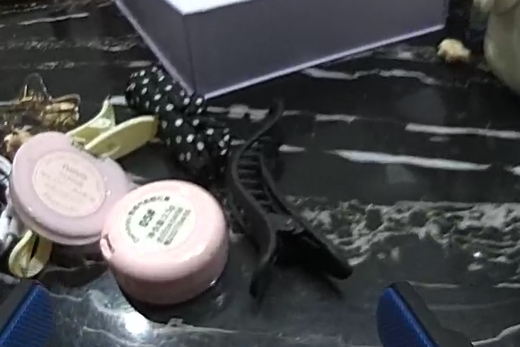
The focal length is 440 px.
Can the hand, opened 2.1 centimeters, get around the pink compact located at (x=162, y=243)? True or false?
false

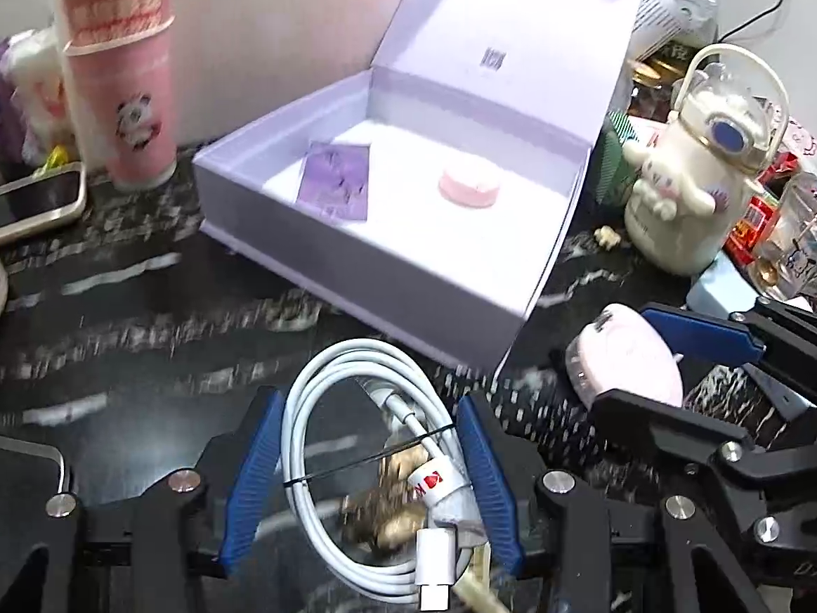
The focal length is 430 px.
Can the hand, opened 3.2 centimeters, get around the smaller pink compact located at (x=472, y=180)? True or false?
false

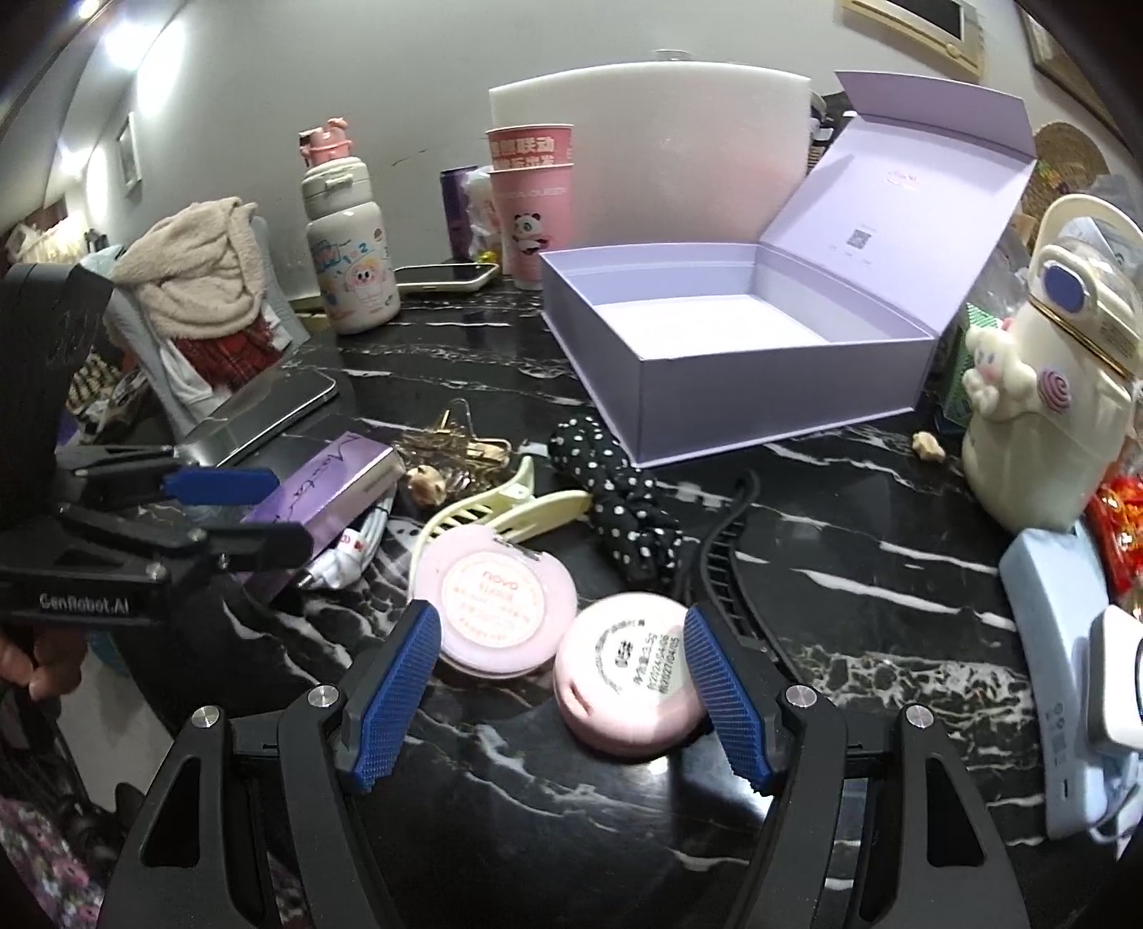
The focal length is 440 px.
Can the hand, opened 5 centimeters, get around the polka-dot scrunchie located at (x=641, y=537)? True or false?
true

